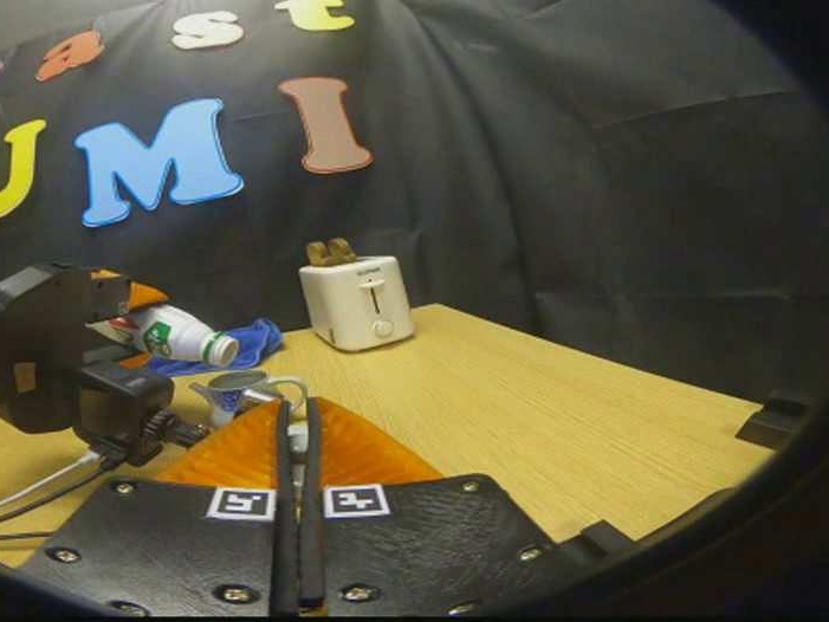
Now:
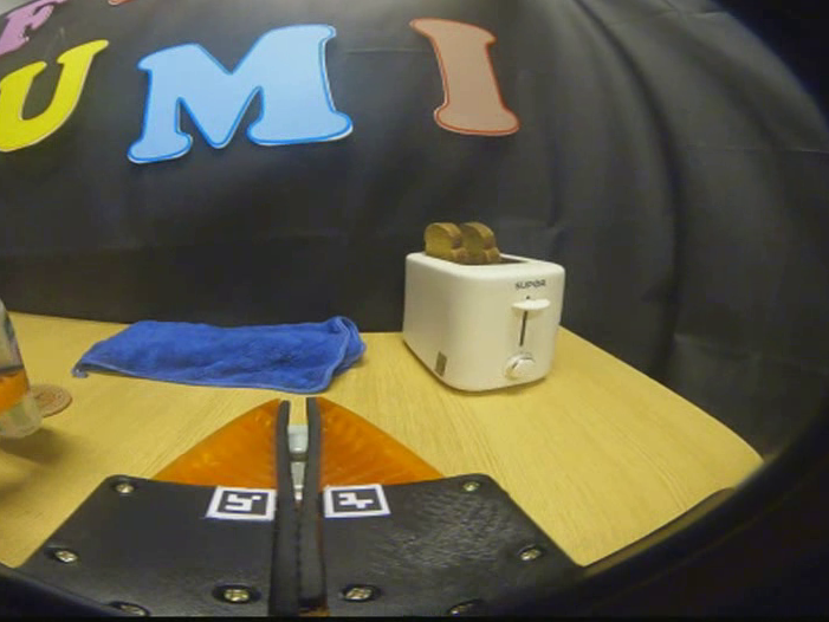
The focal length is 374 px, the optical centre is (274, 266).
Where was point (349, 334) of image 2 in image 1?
[269, 328]
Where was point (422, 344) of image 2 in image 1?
[319, 326]
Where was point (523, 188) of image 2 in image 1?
[383, 203]
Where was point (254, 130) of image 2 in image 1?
[174, 193]
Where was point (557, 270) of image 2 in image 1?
[390, 259]
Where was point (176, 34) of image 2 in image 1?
[100, 112]
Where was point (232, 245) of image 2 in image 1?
[171, 280]
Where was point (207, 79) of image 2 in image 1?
[132, 154]
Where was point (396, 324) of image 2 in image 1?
[307, 321]
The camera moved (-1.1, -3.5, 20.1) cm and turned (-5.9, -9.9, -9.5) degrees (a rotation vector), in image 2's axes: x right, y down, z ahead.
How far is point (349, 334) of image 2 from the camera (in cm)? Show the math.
Same point in image 1: (269, 328)
Lens distortion: too large to triangulate
Estimated depth: about 48.5 cm
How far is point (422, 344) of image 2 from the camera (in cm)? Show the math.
Same point in image 1: (319, 326)
Lens distortion: too large to triangulate
Estimated depth: about 43.6 cm
